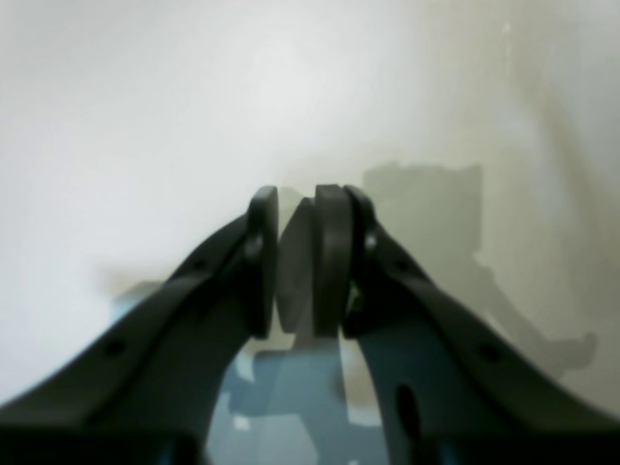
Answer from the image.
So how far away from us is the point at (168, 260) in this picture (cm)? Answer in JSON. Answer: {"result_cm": 12.1}
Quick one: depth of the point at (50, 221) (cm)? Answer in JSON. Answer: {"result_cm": 11.2}
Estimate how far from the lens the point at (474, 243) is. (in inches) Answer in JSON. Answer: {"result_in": 5.7}
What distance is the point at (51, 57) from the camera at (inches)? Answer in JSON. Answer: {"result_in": 4.2}
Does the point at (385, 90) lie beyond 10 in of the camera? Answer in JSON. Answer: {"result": false}
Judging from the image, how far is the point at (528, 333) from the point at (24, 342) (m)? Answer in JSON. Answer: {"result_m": 0.197}
